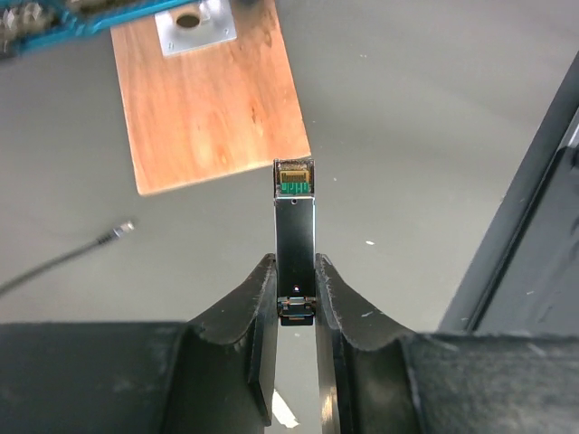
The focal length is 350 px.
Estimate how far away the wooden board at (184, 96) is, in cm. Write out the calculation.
True span ≈ 22.4 cm
Opposite edges: (124, 111), (291, 70)
Span in pixels = √((291 − 124)² + (111 − 70)²) = 172 px
Distance = focal length × true span ÷ span in pixels = 350 × 22.4 ÷ 172 = 45.6 cm
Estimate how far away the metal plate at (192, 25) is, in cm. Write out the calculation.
True span ≈ 10.0 cm
Opposite edges: (158, 35), (232, 16)
Span in pixels = √((232 − 158)² + (35 − 16)²) = 76 px
Distance = focal length × true span ÷ span in pixels = 350 × 10.0 ÷ 76 = 46.1 cm
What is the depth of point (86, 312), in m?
0.439
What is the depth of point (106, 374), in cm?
3.1
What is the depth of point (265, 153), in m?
0.441
